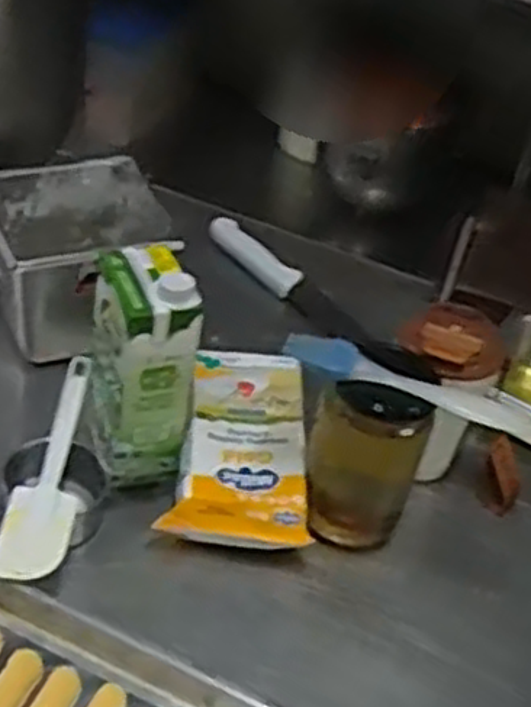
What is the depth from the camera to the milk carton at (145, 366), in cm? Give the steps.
Edges: (151, 243), (139, 486)
Physical size across the line of sight ~ 20.8 cm
Size in the image = sqrt((151 - 139)**2 + (486 - 243)**2) = 243 px
Focal length ~ 980 px
Depth = focal length * physical size / size in the image = 980 * 20.8 / 243 = 83.9 cm
